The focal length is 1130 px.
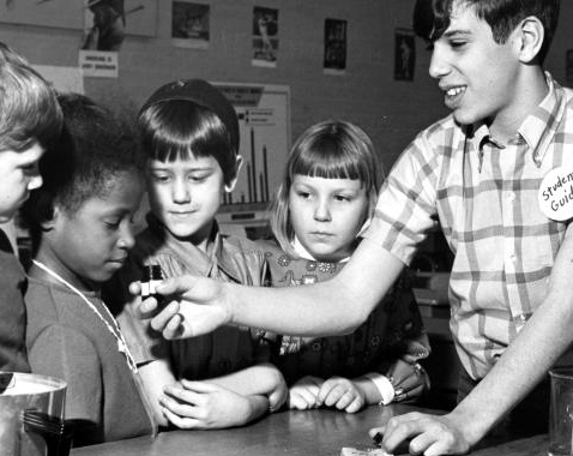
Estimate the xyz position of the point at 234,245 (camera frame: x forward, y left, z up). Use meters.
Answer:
(2.64, 0.12, -0.04)

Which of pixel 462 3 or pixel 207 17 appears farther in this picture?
pixel 207 17

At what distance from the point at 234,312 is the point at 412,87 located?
4.08 m

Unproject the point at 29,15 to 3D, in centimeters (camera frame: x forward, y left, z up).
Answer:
(405, 92, 76)

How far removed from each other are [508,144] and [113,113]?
2.64ft

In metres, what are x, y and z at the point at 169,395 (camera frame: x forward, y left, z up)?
(2.16, 0.22, -0.32)

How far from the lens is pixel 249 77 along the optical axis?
16.4ft

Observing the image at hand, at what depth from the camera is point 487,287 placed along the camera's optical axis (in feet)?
7.61

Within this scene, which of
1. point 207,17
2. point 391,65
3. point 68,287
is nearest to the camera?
point 68,287

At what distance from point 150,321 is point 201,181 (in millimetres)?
385

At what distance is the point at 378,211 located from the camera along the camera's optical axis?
2393 millimetres

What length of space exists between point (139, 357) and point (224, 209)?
2.57 meters

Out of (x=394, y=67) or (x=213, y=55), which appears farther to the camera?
(x=394, y=67)

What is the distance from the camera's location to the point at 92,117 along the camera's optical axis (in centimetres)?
223

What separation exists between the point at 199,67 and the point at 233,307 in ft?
9.12

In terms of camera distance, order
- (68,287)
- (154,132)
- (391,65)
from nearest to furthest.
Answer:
(68,287), (154,132), (391,65)

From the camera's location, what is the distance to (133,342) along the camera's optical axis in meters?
2.26

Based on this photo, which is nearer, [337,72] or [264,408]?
[264,408]

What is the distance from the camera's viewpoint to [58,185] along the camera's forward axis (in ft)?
7.12

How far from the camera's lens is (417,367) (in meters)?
2.68

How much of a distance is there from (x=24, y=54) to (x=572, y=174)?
7.99ft

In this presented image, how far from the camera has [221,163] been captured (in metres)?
2.51

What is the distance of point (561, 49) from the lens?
695 centimetres
